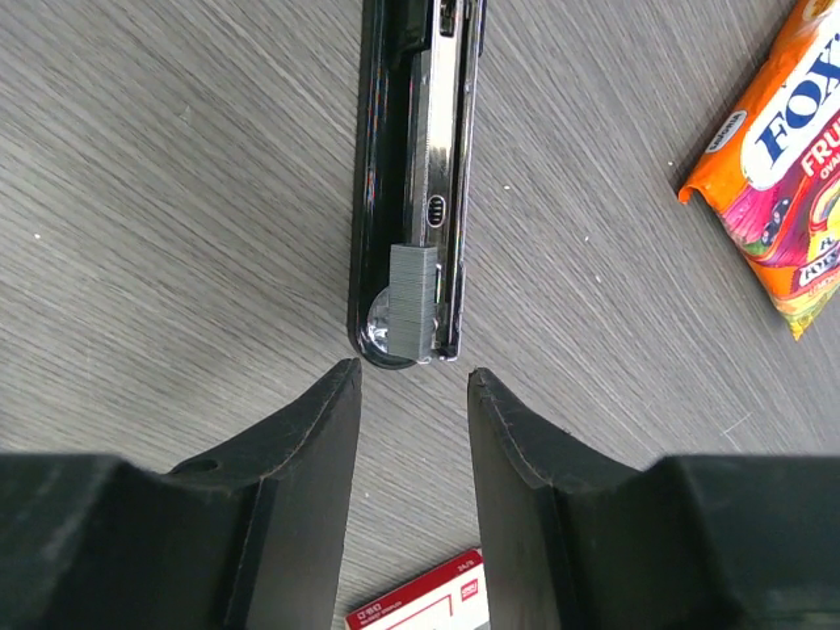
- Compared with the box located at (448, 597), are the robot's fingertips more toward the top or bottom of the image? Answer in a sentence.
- The robot's fingertips are closer to the top edge than the box located at (448, 597).
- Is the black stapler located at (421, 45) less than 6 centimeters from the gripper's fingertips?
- no
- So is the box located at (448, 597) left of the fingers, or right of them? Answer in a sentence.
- From the hand's current position, the box located at (448, 597) is to the right.
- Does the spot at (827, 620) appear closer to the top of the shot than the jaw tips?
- No.
